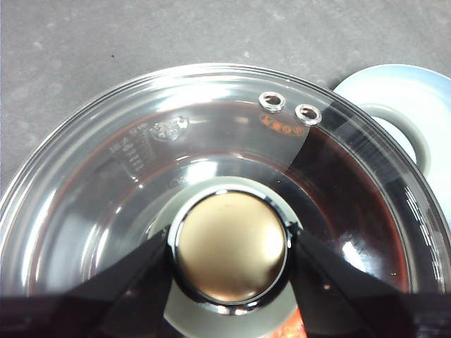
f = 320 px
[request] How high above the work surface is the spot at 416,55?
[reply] 0.0 cm
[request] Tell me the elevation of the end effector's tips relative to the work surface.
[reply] 17.7 cm
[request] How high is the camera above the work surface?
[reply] 31.1 cm
